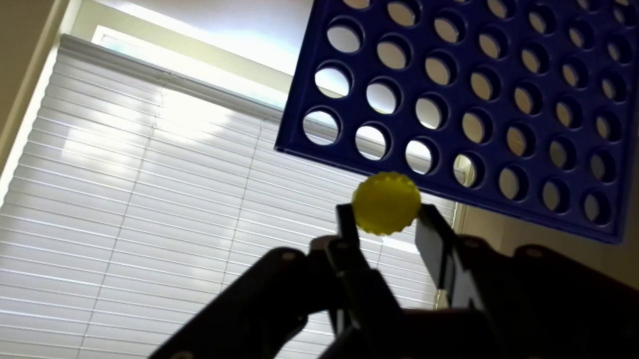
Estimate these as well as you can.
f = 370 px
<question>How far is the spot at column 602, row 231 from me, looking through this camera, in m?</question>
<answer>The spot at column 602, row 231 sits 0.261 meters from the camera.</answer>
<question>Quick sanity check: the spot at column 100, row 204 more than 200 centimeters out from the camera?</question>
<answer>No</answer>
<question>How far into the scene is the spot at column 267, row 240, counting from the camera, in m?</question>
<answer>The spot at column 267, row 240 has a depth from the camera of 0.749 meters.</answer>
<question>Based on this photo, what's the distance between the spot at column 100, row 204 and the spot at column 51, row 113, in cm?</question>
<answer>As the crow flies, the spot at column 100, row 204 to the spot at column 51, row 113 is 17.8 centimeters.</answer>
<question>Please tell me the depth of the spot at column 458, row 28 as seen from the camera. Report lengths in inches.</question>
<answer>The range from the camera to the spot at column 458, row 28 is 10.5 inches.</answer>
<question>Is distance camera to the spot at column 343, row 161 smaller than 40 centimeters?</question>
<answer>Yes</answer>
